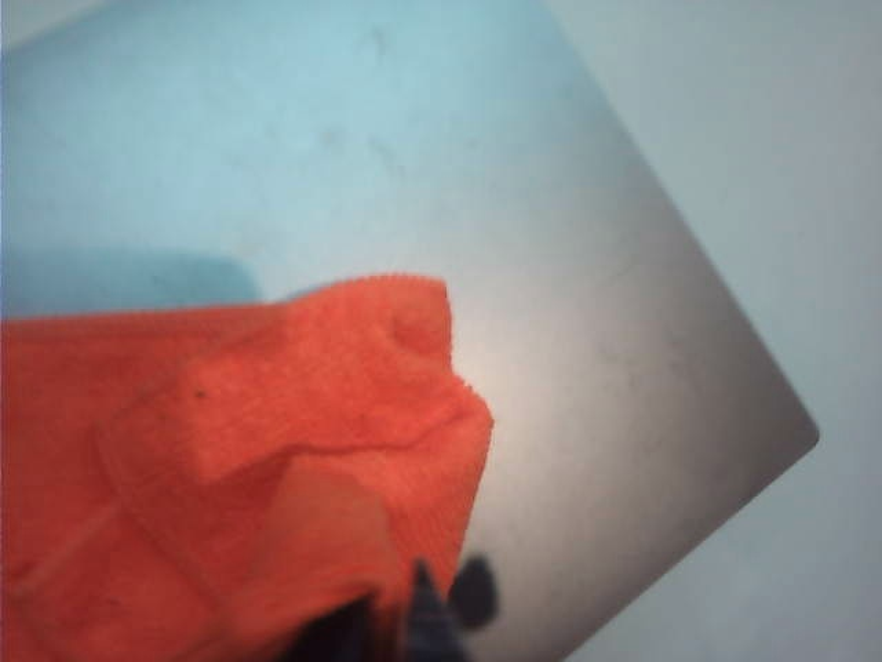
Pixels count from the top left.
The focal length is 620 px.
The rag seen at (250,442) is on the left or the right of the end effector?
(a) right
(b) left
(b) left
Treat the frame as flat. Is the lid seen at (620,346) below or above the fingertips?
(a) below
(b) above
(b) above
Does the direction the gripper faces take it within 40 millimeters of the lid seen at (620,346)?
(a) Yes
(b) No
(b) No
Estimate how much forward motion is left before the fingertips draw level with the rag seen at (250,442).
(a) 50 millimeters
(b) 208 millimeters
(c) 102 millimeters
(a) 50 millimeters
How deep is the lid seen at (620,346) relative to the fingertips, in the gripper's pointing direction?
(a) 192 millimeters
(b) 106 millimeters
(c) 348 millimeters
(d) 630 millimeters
(b) 106 millimeters
